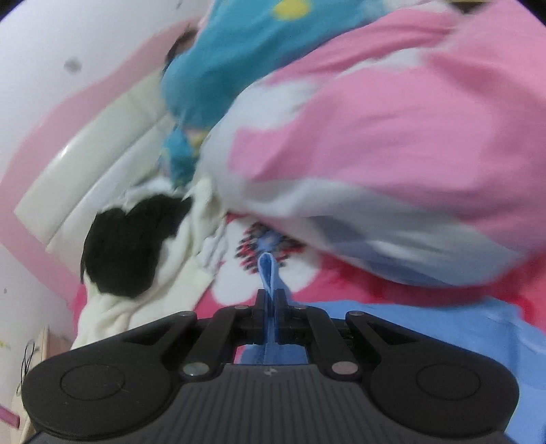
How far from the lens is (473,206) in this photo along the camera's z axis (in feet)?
0.36

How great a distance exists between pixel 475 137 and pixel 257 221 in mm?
377

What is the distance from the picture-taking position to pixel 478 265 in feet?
0.44

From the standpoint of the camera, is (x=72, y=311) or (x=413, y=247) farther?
(x=72, y=311)

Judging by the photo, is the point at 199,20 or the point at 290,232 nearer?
the point at 290,232

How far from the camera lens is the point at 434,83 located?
126 millimetres

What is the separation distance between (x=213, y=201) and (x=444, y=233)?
40.3cm

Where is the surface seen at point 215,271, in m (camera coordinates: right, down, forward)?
(-0.090, 0.061, 0.410)

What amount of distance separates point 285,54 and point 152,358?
1.332ft

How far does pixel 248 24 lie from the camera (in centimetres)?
30.2

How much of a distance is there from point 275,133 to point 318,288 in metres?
0.18

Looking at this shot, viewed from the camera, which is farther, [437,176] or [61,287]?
[61,287]

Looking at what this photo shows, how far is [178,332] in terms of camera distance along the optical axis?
7.4cm

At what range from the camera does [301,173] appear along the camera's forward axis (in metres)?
0.22

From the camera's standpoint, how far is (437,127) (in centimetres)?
12.0

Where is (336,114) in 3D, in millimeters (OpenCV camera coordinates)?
(51, -94, 181)

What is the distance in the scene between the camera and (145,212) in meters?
0.45

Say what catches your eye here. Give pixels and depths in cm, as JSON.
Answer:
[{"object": "pink-and-white quilt", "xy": [392, 137], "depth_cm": 14.4}]
